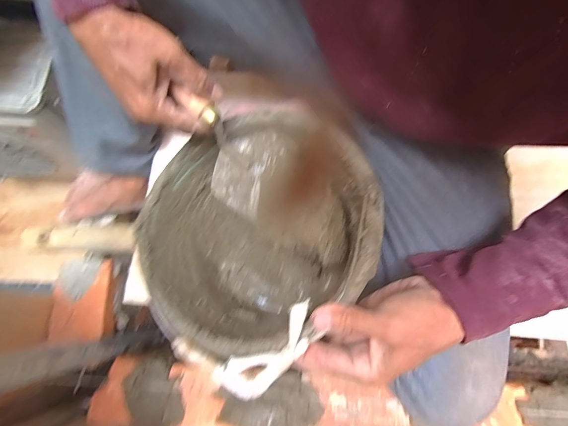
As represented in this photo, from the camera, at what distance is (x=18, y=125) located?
2.773 feet

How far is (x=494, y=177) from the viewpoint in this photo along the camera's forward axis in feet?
1.23

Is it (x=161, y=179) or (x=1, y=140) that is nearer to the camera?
(x=161, y=179)

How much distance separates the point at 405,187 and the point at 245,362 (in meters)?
0.26

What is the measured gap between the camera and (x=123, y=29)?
247 millimetres

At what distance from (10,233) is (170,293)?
1507mm

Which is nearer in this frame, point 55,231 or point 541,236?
point 541,236

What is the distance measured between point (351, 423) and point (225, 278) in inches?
13.16

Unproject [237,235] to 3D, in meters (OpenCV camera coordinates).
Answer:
(-0.065, 0.031, 0.430)

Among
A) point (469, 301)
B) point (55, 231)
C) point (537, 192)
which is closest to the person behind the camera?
point (469, 301)

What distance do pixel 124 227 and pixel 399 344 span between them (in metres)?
0.53

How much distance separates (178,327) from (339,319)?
147 millimetres

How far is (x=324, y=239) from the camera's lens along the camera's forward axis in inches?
11.01

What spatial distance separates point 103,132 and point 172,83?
23.4 cm

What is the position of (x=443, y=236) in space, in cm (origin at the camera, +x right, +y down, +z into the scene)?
(17.7, 2.6, 34.2)

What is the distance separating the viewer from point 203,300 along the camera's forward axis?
1.111 ft

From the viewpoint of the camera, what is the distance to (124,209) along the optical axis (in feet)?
1.94

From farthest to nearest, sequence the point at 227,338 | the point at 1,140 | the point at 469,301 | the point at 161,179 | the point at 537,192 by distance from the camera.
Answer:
the point at 1,140, the point at 537,192, the point at 161,179, the point at 227,338, the point at 469,301

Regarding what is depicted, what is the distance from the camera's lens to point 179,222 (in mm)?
369

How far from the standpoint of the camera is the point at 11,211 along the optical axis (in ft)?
4.48

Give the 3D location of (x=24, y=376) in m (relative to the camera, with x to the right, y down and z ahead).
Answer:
(-0.305, 0.191, 0.363)

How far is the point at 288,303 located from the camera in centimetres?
41.3
